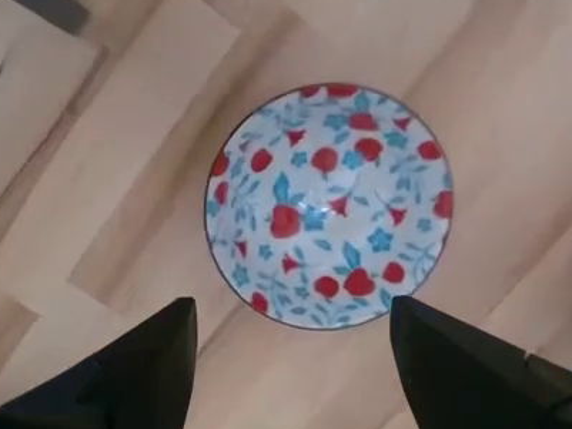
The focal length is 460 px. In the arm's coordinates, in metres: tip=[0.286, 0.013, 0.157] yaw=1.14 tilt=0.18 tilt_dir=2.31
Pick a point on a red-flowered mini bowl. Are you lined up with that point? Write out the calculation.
Red-flowered mini bowl: pixel (331, 205)
Going straight down, the gripper lands at: (256, 226)
Offset right in the image ≈ 0.044 m
Offset up in the image ≈ 0.010 m
Image right, in the arm's axes = (cos(yaw), sin(yaw)) = (cos(1.14), sin(1.14)) = (0.418, 0.909)
Image up, in the arm's axes = (-sin(yaw), cos(yaw)) = (-0.909, 0.418)
Move = offset right × image right + offset up × image up = 0.044 × (0.418, 0.909) + 0.010 × (-0.909, 0.418) = (0.009, 0.044) m
New position = tip + move = (0.286, 0.013) + (0.009, 0.044) = (0.295, 0.057) m
Length of the move = √(0.009² + 0.044²) = 0.045 m
Lined up (within 0.02 m)? 0.045 ≥ 0.02, so no
